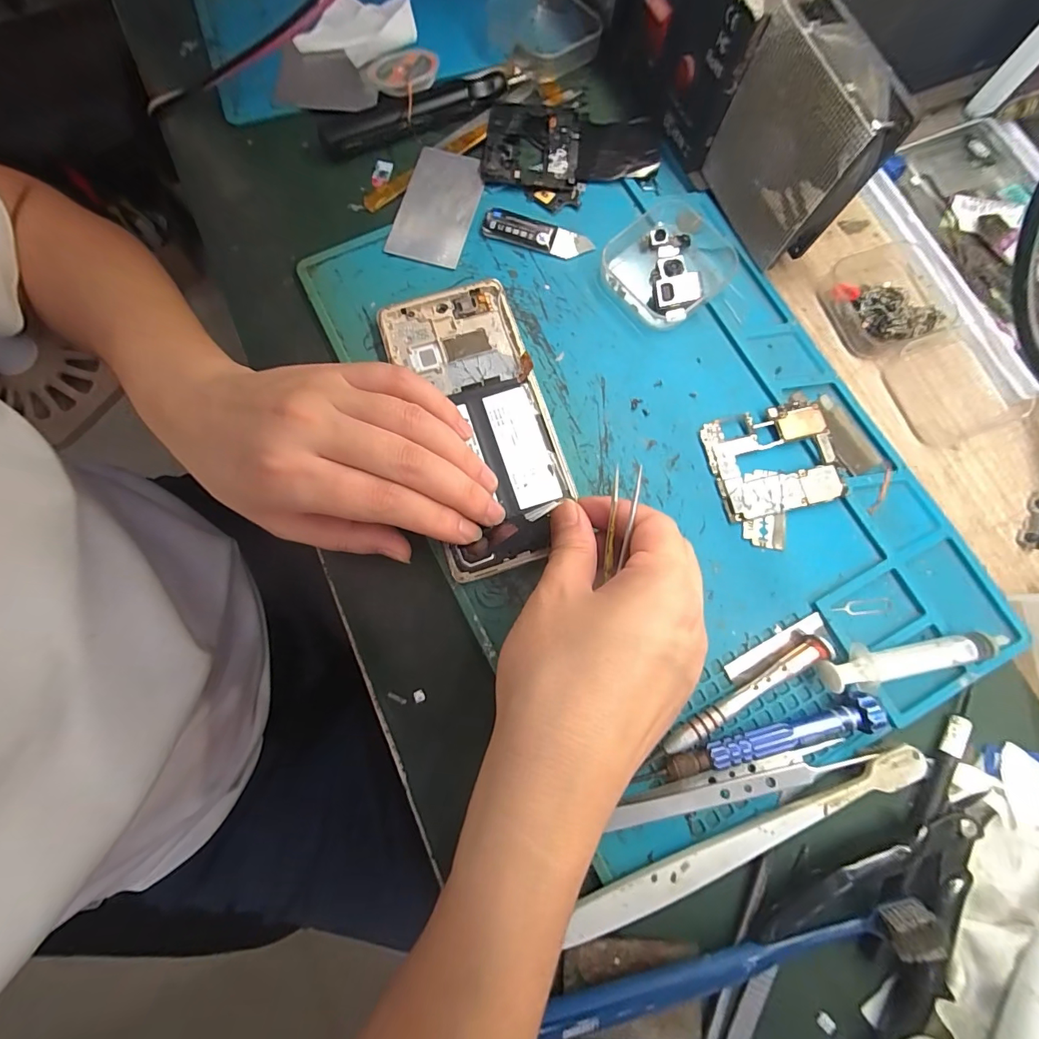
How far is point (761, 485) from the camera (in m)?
0.240
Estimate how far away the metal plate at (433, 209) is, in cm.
27.4
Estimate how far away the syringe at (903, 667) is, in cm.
21.8
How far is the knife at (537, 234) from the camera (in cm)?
26.9
